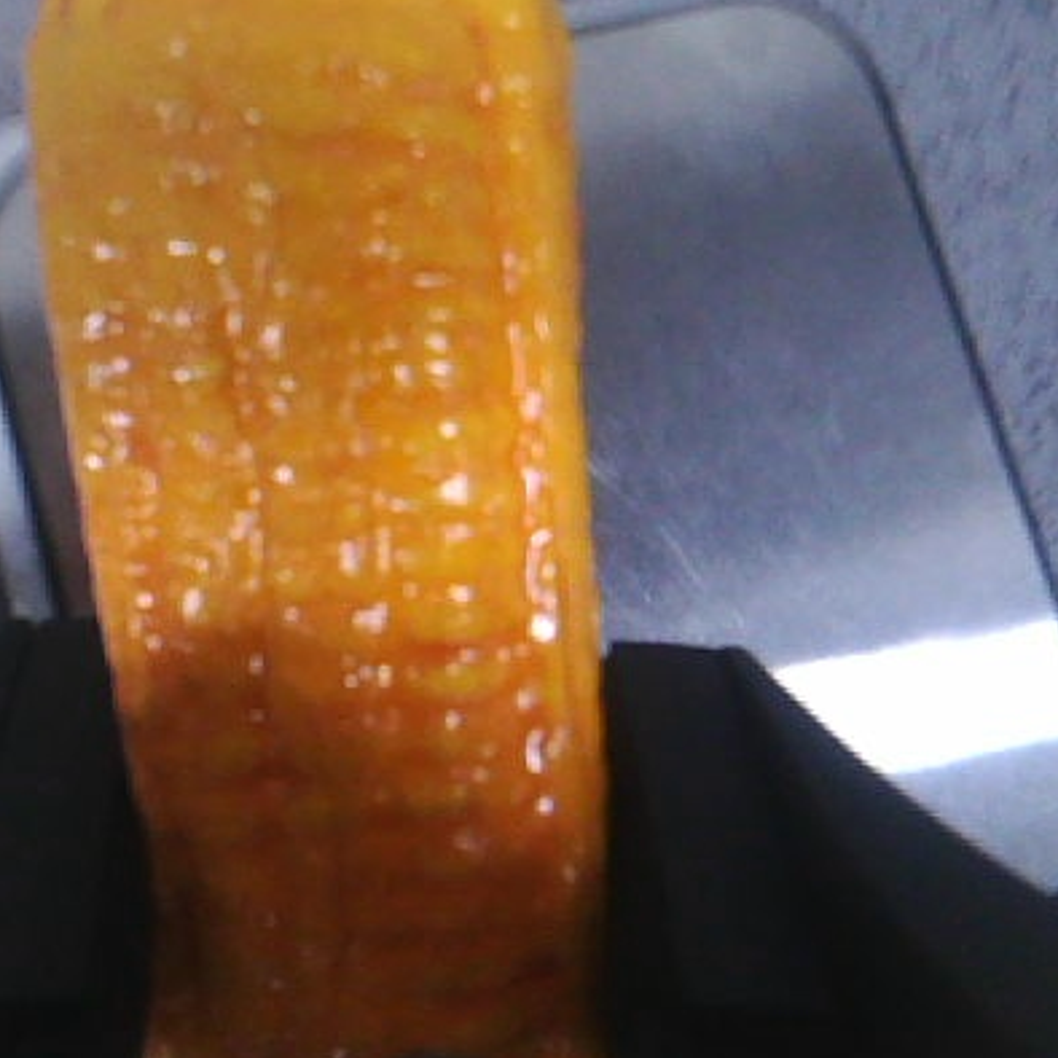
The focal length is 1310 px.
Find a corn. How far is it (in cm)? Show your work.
Position in the image: (302, 124)
Endpoints: (83, 509), (584, 483)
Span in the image = √((584 − 83)² + (509 − 483)²) = 502 px
Actual span ≈ 3.6 cm
Depth = focal length × actual span ÷ span in the image = 1310 × 3.6 ÷ 502 = 9.4 cm
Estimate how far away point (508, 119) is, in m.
0.09
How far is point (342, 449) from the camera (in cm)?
9.0
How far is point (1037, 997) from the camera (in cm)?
6.8
